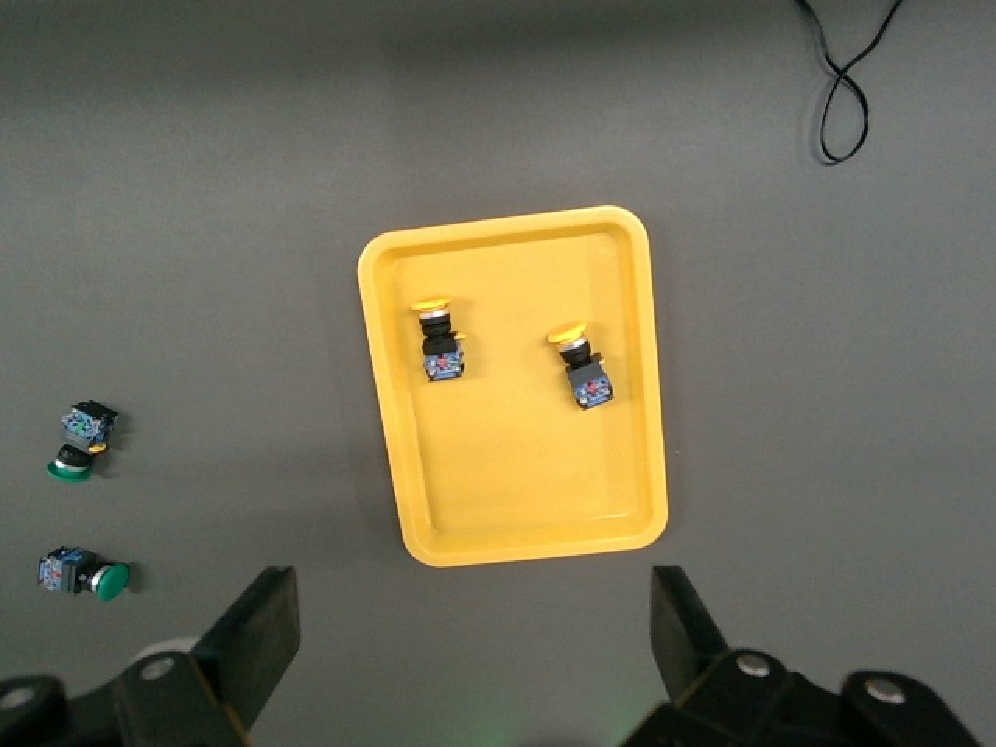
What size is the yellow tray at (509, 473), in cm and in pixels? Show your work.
Real span ≈ 33.3 cm
Opposite edges: (499, 220), (537, 557)
Apparent span = √((537 - 499)² + (557 - 220)²) = 339 px
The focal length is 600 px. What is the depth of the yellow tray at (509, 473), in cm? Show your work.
Distance = focal length × real span / apparent span = 600 × 33.3 / 339 = 58.9 cm
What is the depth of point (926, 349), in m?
0.574
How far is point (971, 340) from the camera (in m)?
0.570
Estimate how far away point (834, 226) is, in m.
0.554
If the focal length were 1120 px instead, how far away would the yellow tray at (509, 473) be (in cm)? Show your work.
Distance = focal length × real span / apparent span = 1120 × 33.3 / 339 = 110.0 cm
